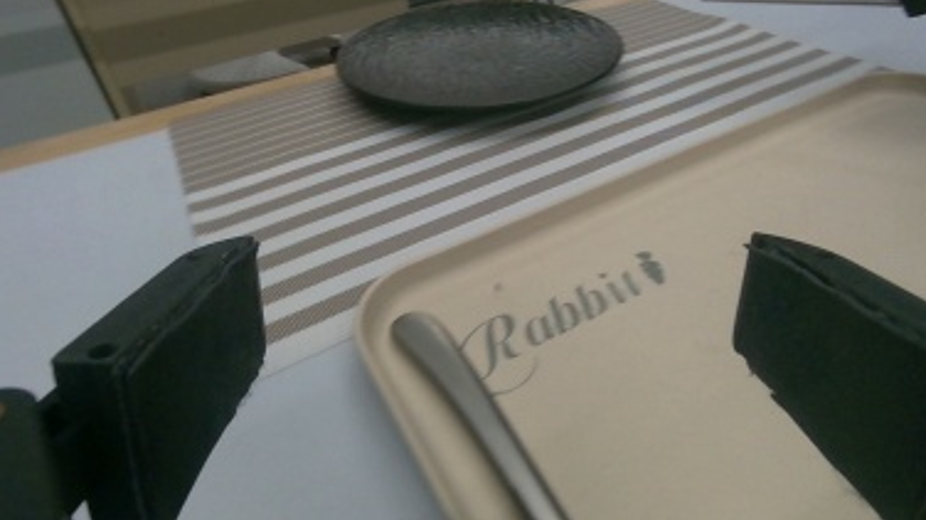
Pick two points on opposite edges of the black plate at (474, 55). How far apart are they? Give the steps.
Actual size ≈ 19.7 cm
Edges: (341, 55), (619, 55)
Size in pixels = 619 - 341 = 278 px
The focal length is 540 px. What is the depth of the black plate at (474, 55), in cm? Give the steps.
Distance = focal length * actual size / size in pixels = 540 * 19.7 / 278 = 38.3 cm
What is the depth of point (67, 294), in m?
0.243
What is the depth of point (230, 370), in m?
0.081
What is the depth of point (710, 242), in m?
0.235
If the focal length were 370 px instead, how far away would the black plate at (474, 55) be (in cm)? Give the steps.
Distance = focal length * actual size / size in pixels = 370 * 19.7 / 278 = 26.2 cm
